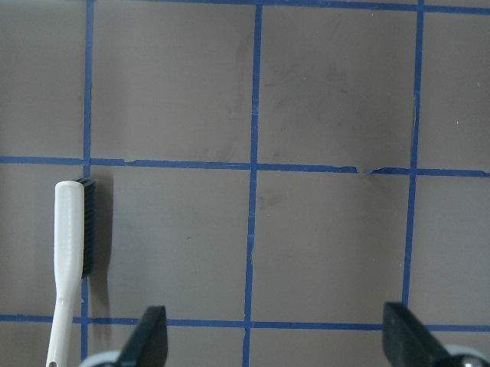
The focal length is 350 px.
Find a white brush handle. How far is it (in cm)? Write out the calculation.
Position in the image: (69, 191)
Edges: (54, 273), (80, 275)
Apparent span = √((80 - 54)² + (275 - 273)²) = 26 px
True span ≈ 3.3 cm
Depth = focal length · true span / apparent span = 350 · 3.3 / 26 = 44.4 cm
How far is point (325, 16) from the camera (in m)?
0.506
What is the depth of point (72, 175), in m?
0.517
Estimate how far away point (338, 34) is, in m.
0.508
